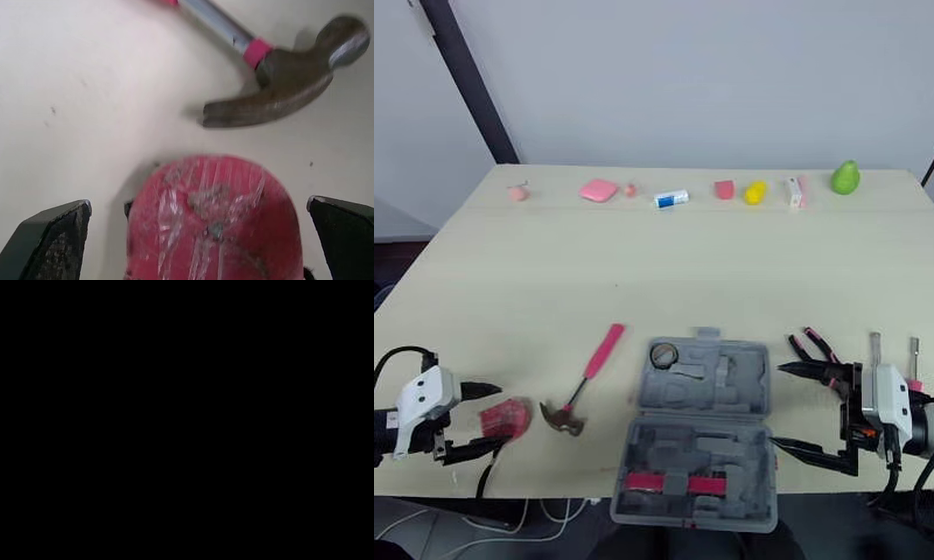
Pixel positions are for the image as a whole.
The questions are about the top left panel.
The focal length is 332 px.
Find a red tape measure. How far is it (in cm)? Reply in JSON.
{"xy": [212, 242], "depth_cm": 9.6}
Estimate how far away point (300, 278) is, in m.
0.09
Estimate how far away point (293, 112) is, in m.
0.13
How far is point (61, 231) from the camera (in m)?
0.08
